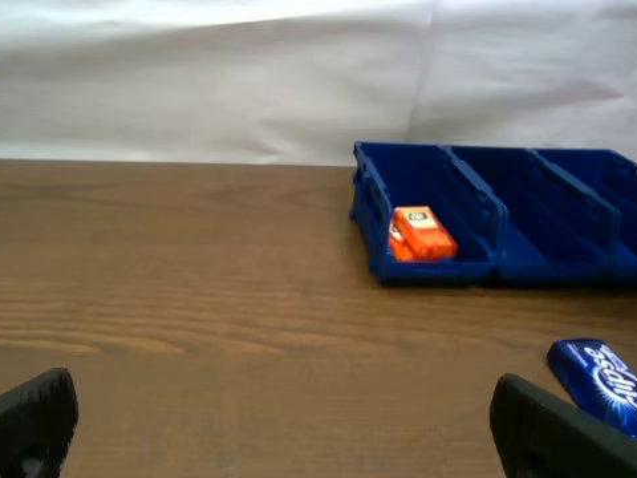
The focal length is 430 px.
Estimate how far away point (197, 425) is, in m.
0.267
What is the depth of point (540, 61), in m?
0.543
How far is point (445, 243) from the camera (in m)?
0.375
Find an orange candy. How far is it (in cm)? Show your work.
Position in the image: (421, 233)
Edges: (403, 207), (441, 258)
Span in the image = sqrt((441 - 403)**2 + (258 - 207)**2) = 64 px
Physical span ~ 6.0 cm
Depth = focal length * physical span / span in the image = 430 * 6.0 / 64 = 40.3 cm
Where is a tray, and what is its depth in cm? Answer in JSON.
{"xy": [496, 226], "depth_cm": 35.9}
